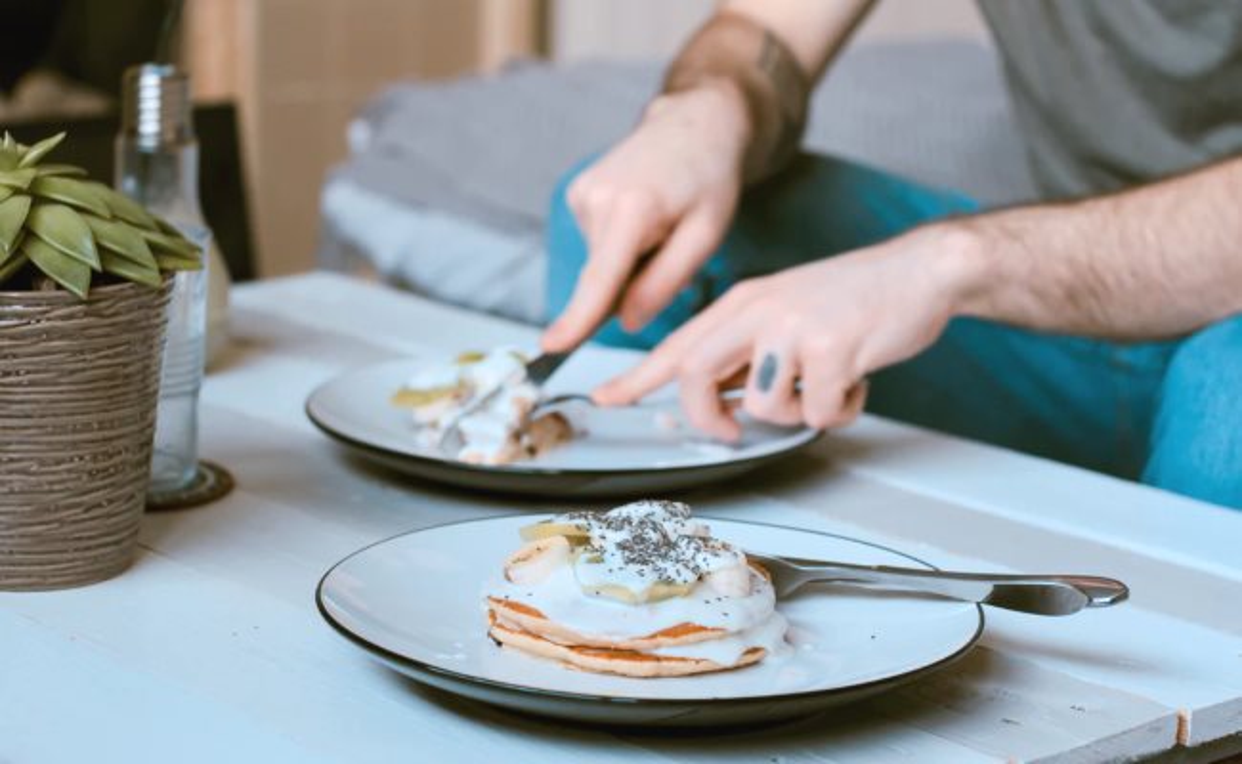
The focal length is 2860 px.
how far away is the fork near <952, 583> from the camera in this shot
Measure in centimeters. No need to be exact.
115 centimeters.
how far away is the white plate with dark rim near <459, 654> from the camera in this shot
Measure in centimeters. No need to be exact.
110 centimeters.
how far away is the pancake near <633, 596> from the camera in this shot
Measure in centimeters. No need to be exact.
108 centimeters.
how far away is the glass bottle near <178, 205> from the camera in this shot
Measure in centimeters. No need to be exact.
155 centimeters.
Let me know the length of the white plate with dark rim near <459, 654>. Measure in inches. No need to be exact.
10 inches.
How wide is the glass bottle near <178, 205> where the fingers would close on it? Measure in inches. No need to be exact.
2 inches.
